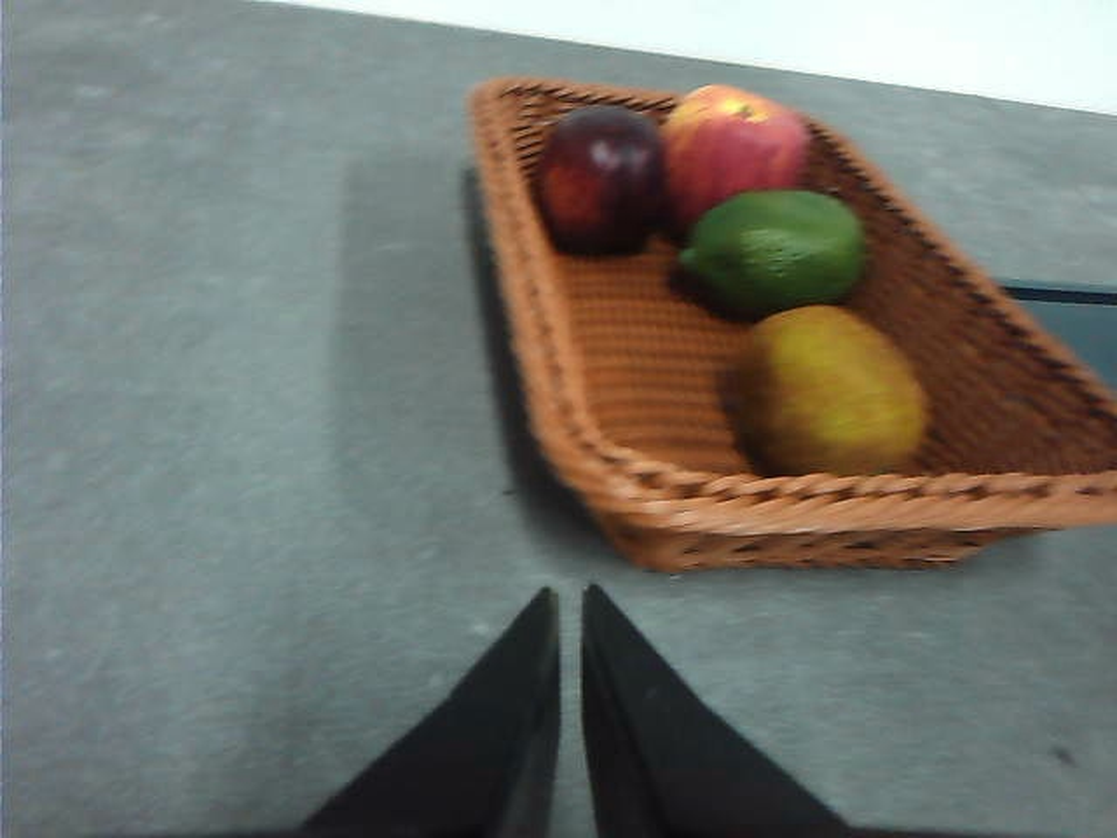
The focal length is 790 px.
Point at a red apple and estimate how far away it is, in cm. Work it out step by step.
Pixel: (733, 151)
Edges: (665, 166), (802, 119)
Size in pixels = √((802 - 665)² + (166 - 119)²) = 145 px
Real size ≈ 6.8 cm
Depth = focal length · real size / size in pixels = 790 · 6.8 / 145 = 37.0 cm
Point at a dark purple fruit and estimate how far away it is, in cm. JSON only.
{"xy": [599, 175], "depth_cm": 34.7}
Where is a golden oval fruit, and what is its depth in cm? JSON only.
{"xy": [835, 390], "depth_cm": 25.6}
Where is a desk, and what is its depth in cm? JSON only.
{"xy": [208, 437], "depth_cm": 26.3}
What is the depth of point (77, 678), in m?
0.195
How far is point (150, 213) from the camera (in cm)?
36.0
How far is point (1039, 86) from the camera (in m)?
0.776
